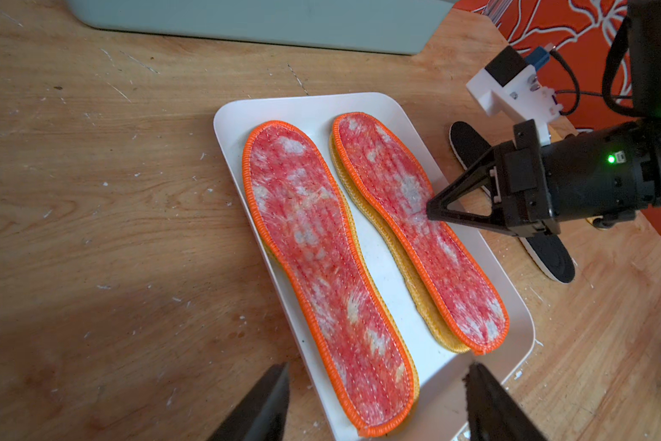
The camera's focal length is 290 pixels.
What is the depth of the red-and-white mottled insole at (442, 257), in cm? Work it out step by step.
Real span ≈ 23.7 cm
Opposite edges: (348, 114), (499, 344)
Span in the image = √((499 - 348)² + (344 - 114)²) = 275 px
Distance from the camera = focal length × real span / span in the image = 290 × 23.7 / 275 = 25.0 cm
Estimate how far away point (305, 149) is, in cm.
24.9
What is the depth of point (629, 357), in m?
0.337
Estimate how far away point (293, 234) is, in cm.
21.4
